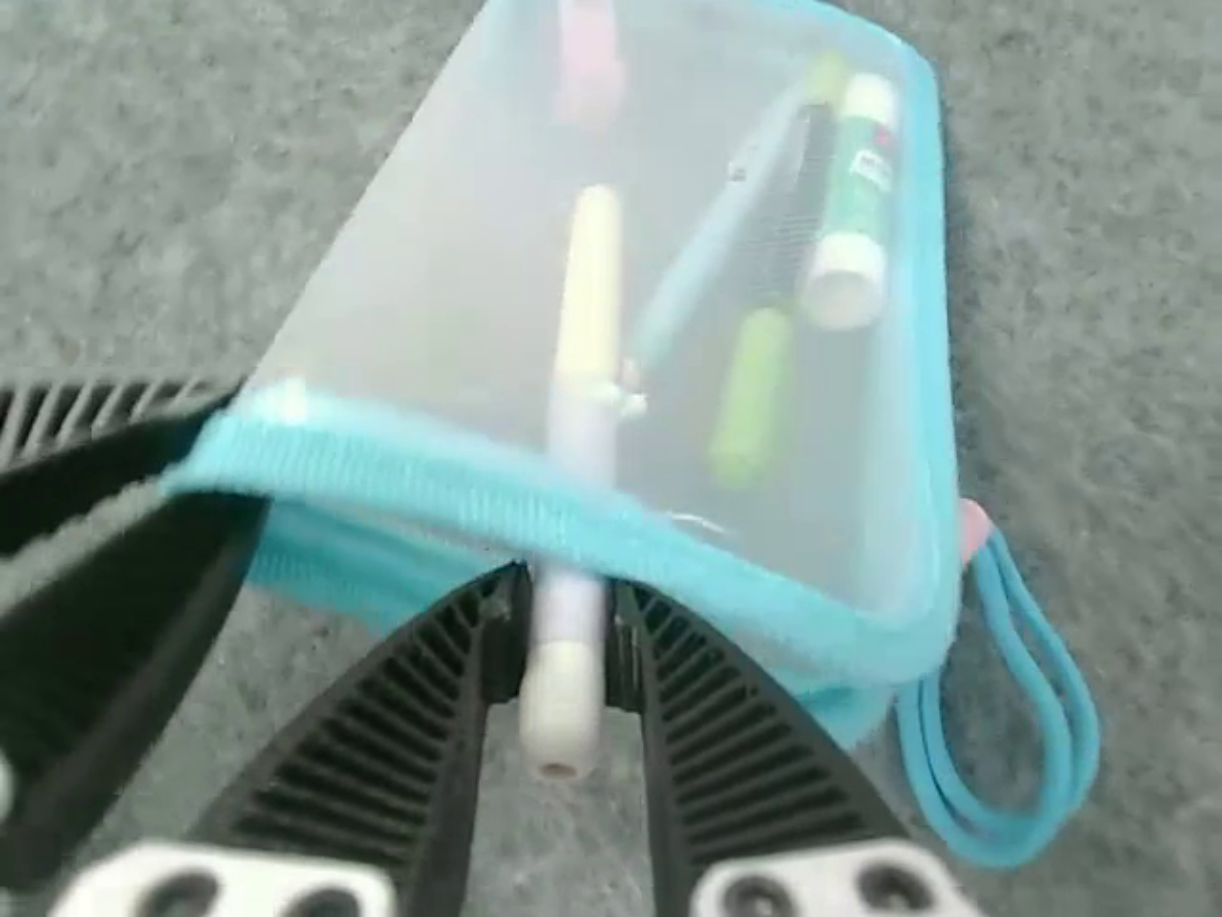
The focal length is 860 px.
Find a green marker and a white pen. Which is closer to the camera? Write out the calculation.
Green marker: pixel (846, 277), depth ≈ 23.7 cm
White pen: pixel (562, 686), depth ≈ 12.4 cm
Compare the depths: 12.4 < 23.7
Answer: white pen
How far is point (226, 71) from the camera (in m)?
0.260
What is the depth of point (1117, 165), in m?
0.264
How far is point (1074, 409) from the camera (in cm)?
24.6
